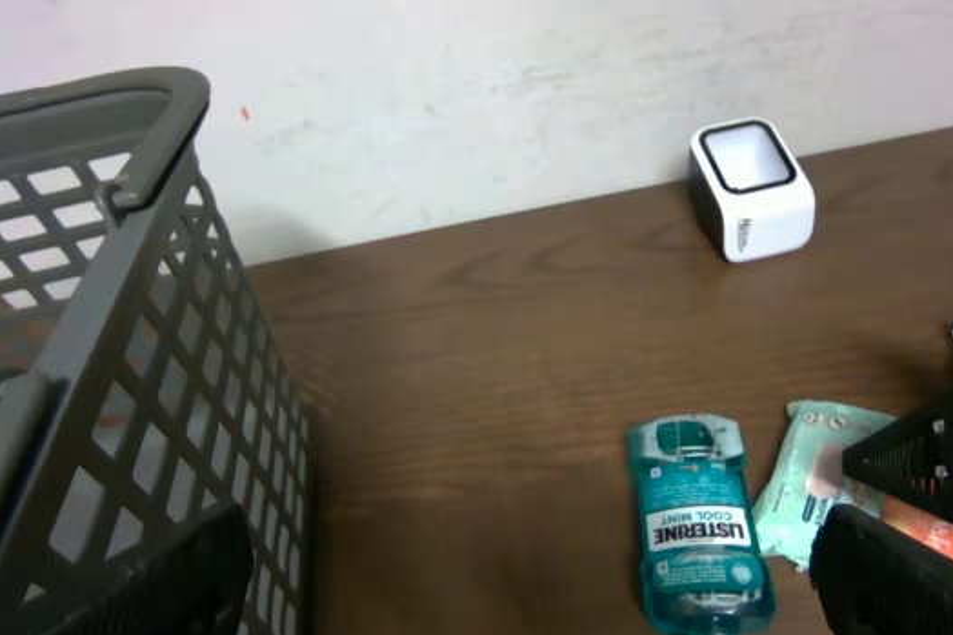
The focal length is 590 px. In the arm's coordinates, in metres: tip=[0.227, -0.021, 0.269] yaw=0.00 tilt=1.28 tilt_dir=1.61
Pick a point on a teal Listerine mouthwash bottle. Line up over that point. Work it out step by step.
Teal Listerine mouthwash bottle: pixel (710, 601)
Where the gripper would land: below the image
Gap right in the image ≈ 0.069 m
Gap up in the image ≈ 0.085 m
Image right, in the arm's axes = (cos(yaw), sin(yaw)) = (cos(0.00), sin(0.00)) = (1.000, 0.000)
Image up, in the arm's axes = (-sin(yaw), cos(yaw)) = (0.000, 1.000)
Move = gap right * image right + gap up * image up = 0.069 * (1.000, 0.000) + 0.085 * (0.000, 1.000) = (0.069, 0.085) m
Target = tip + move = (0.227, -0.021) + (0.069, 0.085) = (0.296, 0.064) m
Length of the move = sqrt(0.069^2 + 0.085^2) = 0.109 m
Lined up to begin with (within 0.02 m)? 0.109 >= 0.02, so no
